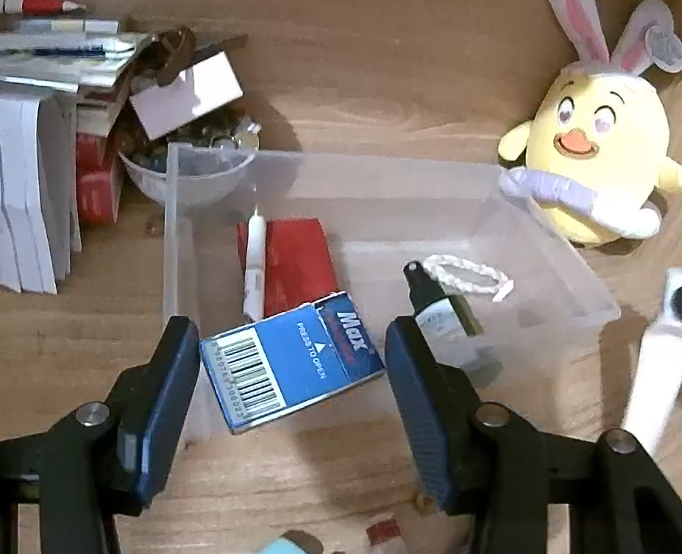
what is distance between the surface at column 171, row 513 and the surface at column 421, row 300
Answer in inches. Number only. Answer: 7
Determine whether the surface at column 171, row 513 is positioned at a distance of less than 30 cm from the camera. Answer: Yep.
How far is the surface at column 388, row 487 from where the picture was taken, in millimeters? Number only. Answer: 219
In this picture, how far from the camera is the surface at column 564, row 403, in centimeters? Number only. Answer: 28
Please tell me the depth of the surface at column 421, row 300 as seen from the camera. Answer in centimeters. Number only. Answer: 28
